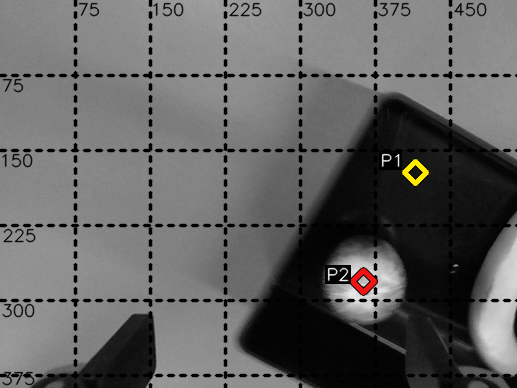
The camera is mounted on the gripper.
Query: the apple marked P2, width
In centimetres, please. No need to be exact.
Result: Close to 7 centimetres.
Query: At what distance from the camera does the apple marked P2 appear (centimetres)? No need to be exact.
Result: About 36 centimetres from the camera.
